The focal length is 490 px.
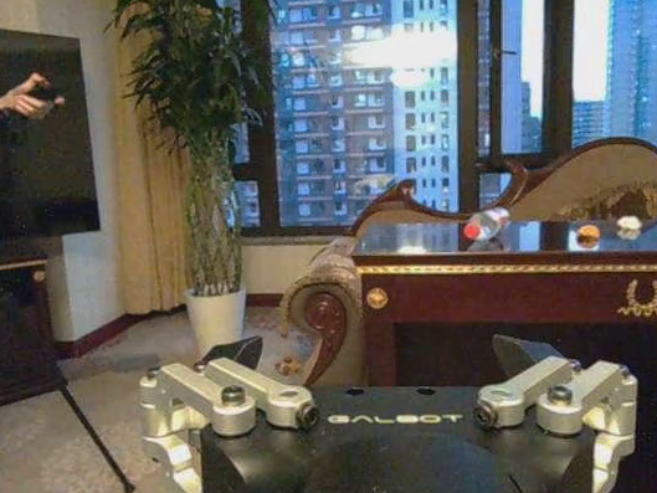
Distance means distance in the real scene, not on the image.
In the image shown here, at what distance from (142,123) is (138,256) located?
63.9 centimetres

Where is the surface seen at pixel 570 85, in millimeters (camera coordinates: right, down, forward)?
(1224, -817, 2393)

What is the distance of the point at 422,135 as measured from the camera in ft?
8.279

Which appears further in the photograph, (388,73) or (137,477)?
(388,73)

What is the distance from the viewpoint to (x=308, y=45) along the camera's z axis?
2.473 m

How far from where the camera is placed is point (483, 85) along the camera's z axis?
2.447m

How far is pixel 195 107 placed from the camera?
1.763m

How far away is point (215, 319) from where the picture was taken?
203.5 cm

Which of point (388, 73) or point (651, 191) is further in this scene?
point (388, 73)

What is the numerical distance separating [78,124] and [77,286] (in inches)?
29.15

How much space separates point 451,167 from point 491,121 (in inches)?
12.03

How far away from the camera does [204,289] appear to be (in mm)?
2059

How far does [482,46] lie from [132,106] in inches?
68.63

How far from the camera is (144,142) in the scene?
7.879 feet

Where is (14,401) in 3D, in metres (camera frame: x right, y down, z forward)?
(-1.236, 0.611, 2.022)

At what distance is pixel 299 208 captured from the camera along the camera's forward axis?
2641mm

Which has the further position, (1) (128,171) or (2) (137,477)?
(1) (128,171)

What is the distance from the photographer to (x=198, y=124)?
1.799 m

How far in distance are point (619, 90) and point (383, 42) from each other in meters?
1.225

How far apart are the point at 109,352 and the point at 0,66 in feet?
4.430

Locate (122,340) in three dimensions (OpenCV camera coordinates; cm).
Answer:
(-101.3, 46.4, 249.3)
